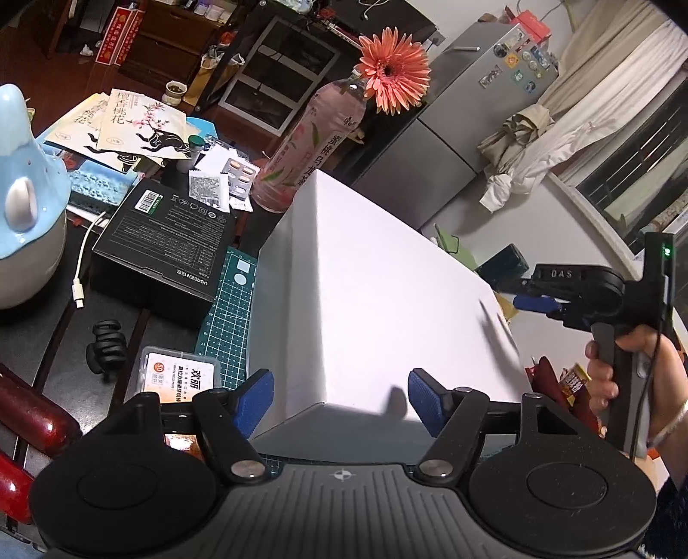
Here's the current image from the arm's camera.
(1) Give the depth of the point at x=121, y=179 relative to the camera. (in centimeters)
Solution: 22.0 cm
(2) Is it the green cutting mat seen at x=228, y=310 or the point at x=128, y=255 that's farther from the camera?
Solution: the green cutting mat seen at x=228, y=310
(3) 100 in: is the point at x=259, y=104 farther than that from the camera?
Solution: no
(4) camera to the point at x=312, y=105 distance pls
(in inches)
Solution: 11.9 in
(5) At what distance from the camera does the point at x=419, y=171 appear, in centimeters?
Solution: 158.9 cm
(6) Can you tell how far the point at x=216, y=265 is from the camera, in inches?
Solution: 9.1 in
